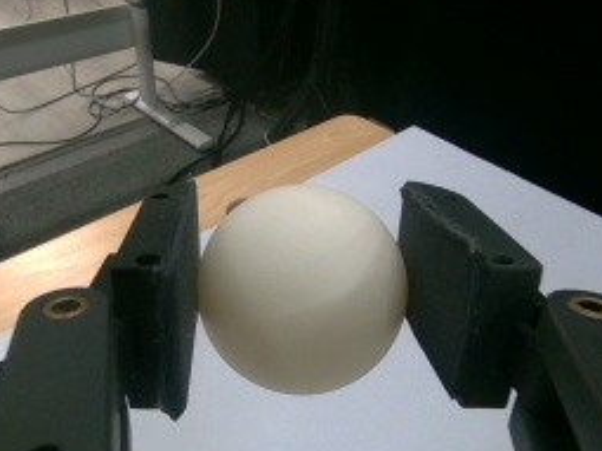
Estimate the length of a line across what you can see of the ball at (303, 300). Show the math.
Physical span ≈ 4.5 cm
Opposite edges: (303, 185), (303, 393)
Span in pixels = 393 - 185 = 208 px
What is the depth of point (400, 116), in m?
1.55
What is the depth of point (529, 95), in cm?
119.6
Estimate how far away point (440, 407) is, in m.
0.34
